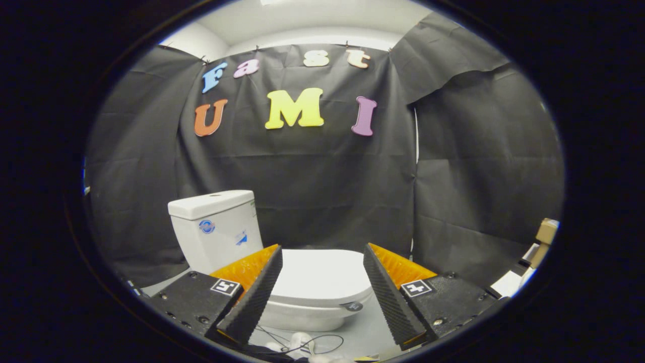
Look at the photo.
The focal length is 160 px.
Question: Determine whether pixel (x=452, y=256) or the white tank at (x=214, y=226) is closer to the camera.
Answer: The white tank at (x=214, y=226).

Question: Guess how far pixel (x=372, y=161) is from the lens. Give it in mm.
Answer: 1067 mm.

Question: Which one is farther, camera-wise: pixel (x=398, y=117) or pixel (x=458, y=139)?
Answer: Pixel (x=398, y=117).

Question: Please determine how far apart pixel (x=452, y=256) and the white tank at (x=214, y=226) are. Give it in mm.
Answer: 1064 mm.

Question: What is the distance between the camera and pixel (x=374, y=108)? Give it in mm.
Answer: 978 mm.

